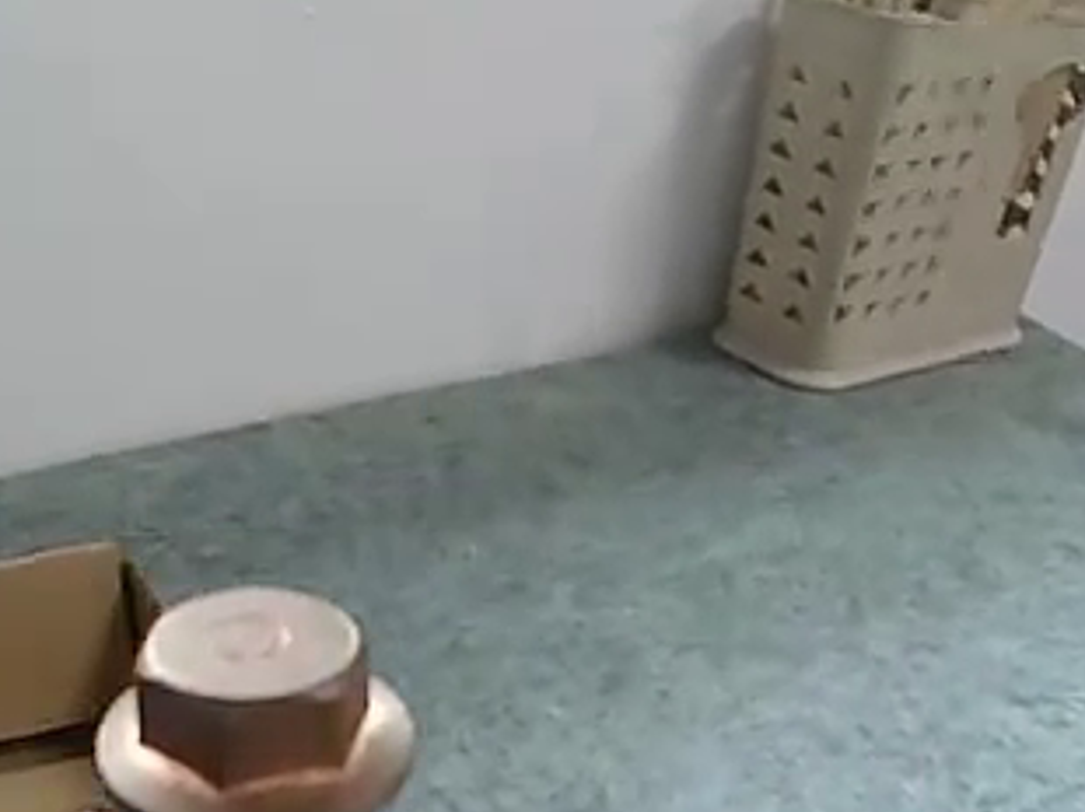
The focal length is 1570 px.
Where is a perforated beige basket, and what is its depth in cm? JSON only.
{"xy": [918, 134], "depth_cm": 65.3}
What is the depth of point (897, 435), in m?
0.660
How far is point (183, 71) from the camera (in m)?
0.534
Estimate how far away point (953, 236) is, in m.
0.702
